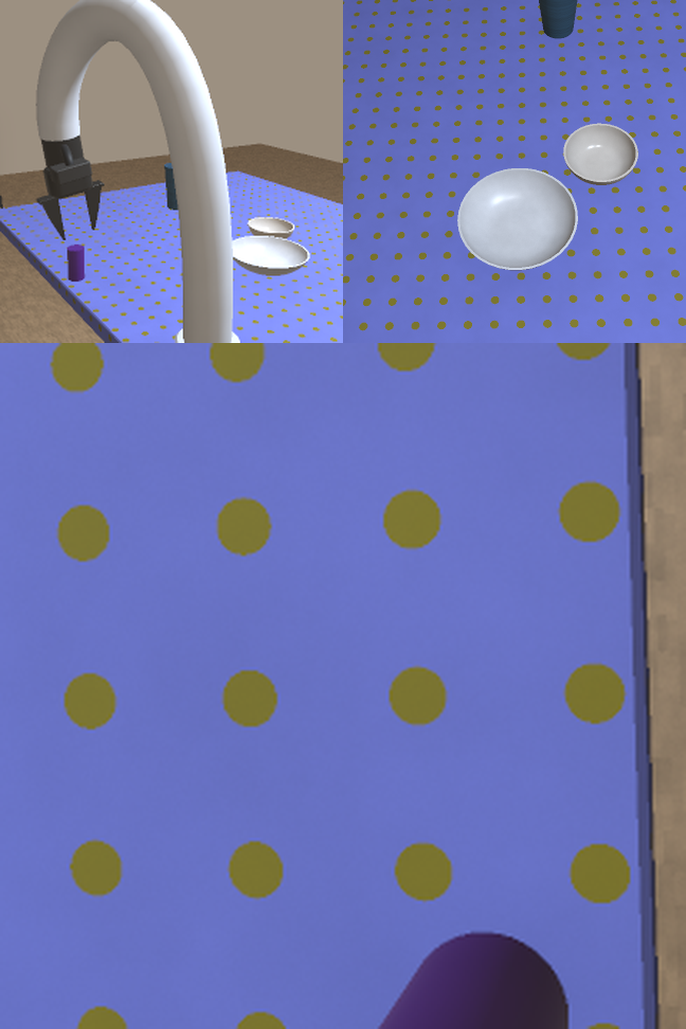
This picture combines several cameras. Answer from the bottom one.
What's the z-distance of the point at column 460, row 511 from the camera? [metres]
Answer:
0.207 metres.
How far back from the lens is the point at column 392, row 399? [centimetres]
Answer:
20.9 centimetres.
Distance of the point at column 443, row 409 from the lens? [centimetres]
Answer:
20.6 centimetres.
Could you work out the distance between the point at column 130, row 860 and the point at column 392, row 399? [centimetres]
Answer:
10.0 centimetres.
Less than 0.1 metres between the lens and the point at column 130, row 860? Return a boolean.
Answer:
False
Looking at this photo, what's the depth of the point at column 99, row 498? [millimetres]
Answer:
227 millimetres.
